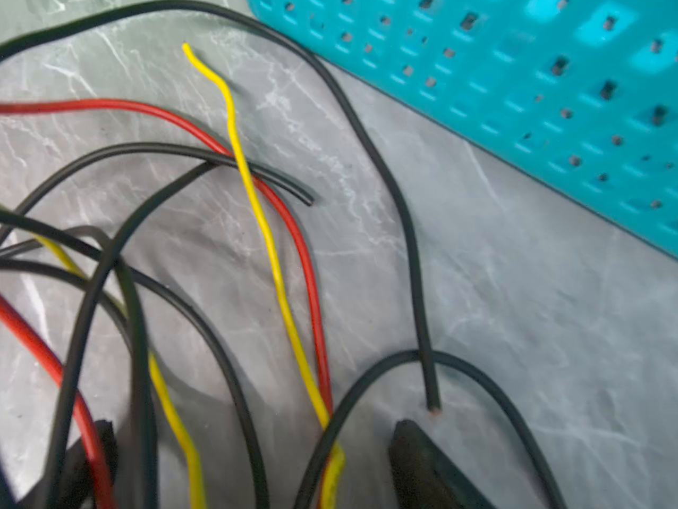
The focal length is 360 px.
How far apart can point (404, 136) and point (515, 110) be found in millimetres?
36

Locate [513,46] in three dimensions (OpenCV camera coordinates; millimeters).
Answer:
(40, -47, 95)

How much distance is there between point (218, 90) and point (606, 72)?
112mm

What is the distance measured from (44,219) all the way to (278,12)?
107 millimetres

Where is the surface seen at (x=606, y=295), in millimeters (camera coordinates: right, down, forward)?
(80, 11, 134)

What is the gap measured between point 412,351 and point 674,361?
0.252ft

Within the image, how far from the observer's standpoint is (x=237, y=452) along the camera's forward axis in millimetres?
98

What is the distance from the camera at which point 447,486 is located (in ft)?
0.261

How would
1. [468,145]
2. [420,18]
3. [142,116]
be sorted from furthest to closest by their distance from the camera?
[468,145]
[142,116]
[420,18]

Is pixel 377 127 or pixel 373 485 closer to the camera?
pixel 373 485

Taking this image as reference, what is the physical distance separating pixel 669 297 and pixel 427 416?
0.281 feet

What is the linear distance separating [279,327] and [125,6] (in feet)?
0.456

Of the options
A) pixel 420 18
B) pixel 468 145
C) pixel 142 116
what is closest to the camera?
pixel 420 18

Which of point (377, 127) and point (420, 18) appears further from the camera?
point (377, 127)

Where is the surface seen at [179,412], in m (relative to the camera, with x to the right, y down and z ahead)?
(-0.046, 0.042, 0.097)

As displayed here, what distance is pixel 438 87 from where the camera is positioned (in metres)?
0.119

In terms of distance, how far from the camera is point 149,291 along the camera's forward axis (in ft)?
0.341

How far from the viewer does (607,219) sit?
14.2 cm

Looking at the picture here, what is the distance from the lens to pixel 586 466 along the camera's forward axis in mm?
117

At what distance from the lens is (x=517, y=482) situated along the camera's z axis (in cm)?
11.2

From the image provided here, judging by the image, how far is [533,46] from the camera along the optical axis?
9.2cm

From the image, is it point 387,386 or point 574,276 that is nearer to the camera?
point 387,386

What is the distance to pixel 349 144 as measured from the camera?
0.133m
